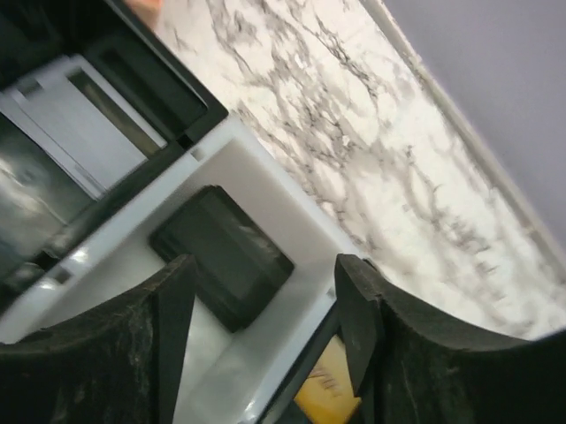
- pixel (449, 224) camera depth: 40.4 centimetres
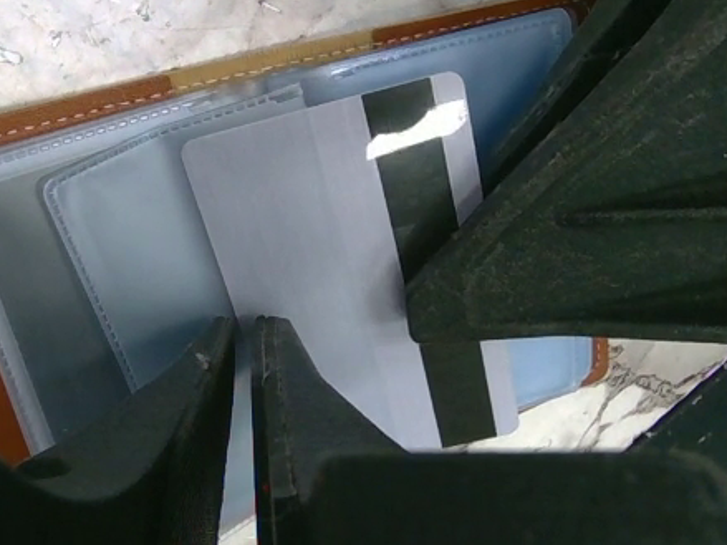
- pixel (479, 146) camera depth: 16.0 centimetres
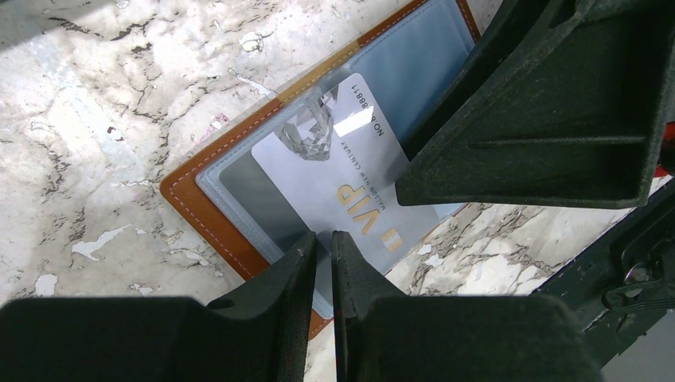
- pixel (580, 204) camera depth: 11.7 centimetres
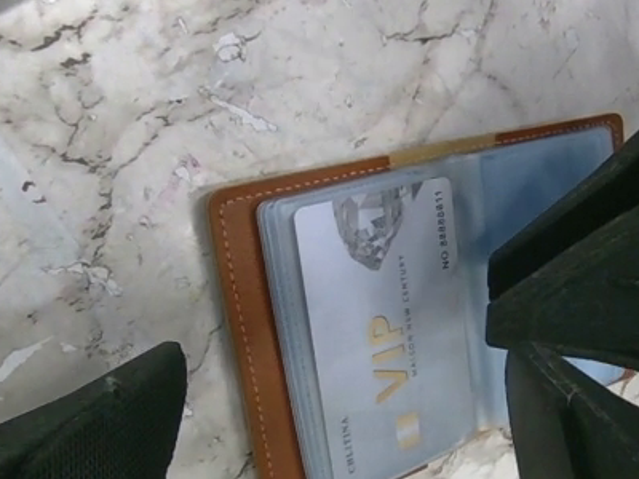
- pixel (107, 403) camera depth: 10.7 centimetres
